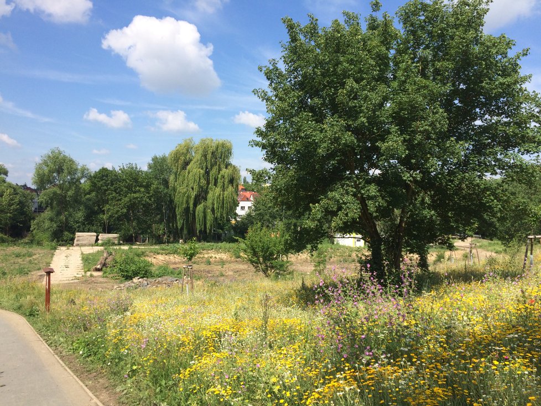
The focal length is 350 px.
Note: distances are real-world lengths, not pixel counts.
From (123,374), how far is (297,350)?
9.72ft

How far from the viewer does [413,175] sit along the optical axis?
28.3 feet

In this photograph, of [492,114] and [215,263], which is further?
[215,263]

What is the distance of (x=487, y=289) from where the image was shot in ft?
24.7

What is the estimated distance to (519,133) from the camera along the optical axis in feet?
31.4

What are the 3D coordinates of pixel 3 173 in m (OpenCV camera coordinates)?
(-42.32, -4.69, 54.72)

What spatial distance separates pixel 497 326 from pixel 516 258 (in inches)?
542

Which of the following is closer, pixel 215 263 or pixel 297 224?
pixel 297 224

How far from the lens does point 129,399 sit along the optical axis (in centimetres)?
495

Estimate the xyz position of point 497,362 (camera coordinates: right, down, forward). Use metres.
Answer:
(2.14, 1.50, 3.25)

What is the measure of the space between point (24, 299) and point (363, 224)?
469 inches

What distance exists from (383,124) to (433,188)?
139 inches

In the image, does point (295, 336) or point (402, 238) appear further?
point (402, 238)

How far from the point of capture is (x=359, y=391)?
11.6ft

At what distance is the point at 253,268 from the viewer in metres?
28.3

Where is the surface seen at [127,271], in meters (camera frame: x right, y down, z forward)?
(-8.84, 4.26, 21.33)

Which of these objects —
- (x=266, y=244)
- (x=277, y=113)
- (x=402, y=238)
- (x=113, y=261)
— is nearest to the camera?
(x=277, y=113)

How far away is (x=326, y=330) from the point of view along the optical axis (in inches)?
216

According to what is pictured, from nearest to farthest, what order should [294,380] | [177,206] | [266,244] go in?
1. [294,380]
2. [266,244]
3. [177,206]

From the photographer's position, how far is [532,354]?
371cm

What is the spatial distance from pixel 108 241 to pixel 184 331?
4120 centimetres

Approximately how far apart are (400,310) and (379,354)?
5.62ft

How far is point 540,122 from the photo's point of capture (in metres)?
10.2
